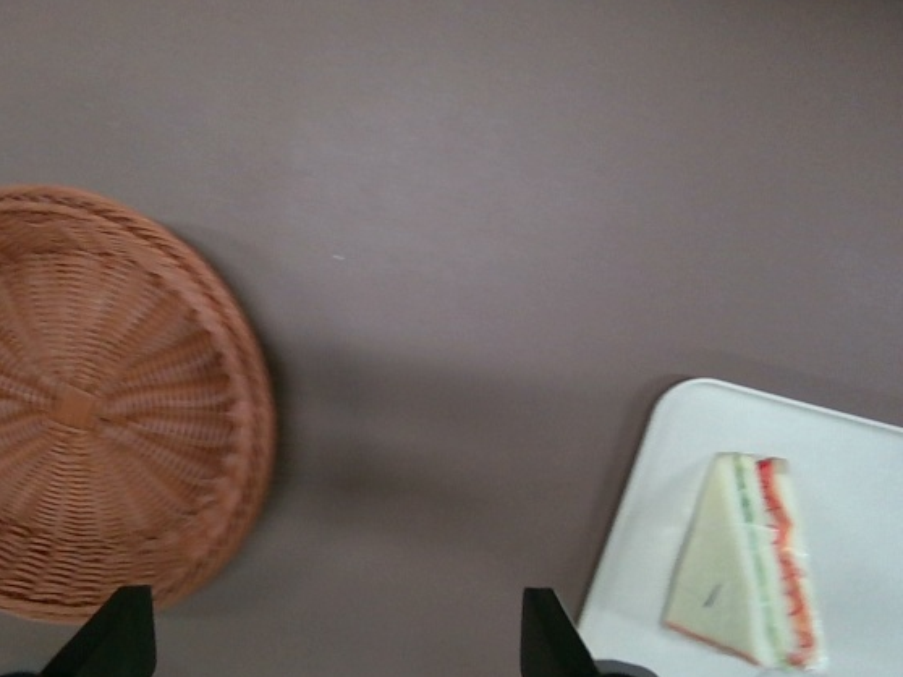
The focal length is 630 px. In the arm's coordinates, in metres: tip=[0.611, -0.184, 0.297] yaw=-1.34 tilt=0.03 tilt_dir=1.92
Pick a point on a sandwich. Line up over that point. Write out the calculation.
Sandwich: pixel (750, 567)
Going straight down, the gripper lands at: (383, 399)
Error right in the image ~ 0.231 m
Error up in the image ~ -0.095 m
Image right, in the arm's axes = (cos(yaw), sin(yaw)) = (cos(-1.34), sin(-1.34)) = (0.229, -0.973)
Image up, in the arm's axes = (-sin(yaw), cos(yaw)) = (0.973, 0.229)
Move = error right * image right + error up * image up = 0.231 * (0.229, -0.973) + (-0.095) * (0.973, 0.229) = (-0.040, -0.247) m
Target = tip + move = (0.611, -0.184) + (-0.040, -0.247) = (0.571, -0.431) m
Distance to move = sqrt((-0.040)**2 + (-0.247)**2) = 0.250 m
Lined up to begin with (within 0.02 m)? 0.250 >= 0.02, so no
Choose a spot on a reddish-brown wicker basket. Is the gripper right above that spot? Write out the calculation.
Reddish-brown wicker basket: pixel (62, 394)
Going straight down, the gripper lands at: (383, 399)
Error right in the image ~ -0.229 m
Error up in the image ~ 0.006 m
Image right, in the arm's axes = (cos(yaw), sin(yaw)) = (cos(-1.34), sin(-1.34)) = (0.229, -0.973)
Image up, in the arm's axes = (-sin(yaw), cos(yaw)) = (0.973, 0.229)
Move = error right * image right + error up * image up = -0.229 * (0.229, -0.973) + 0.006 * (0.973, 0.229) = (-0.047, 0.224) m
Target = tip + move = (0.611, -0.184) + (-0.047, 0.224) = (0.564, 0.040) m
Distance to move = sqrt((-0.047)**2 + 0.224**2) = 0.229 m
Lined up (within 0.02 m)? 0.229 >= 0.02, so no
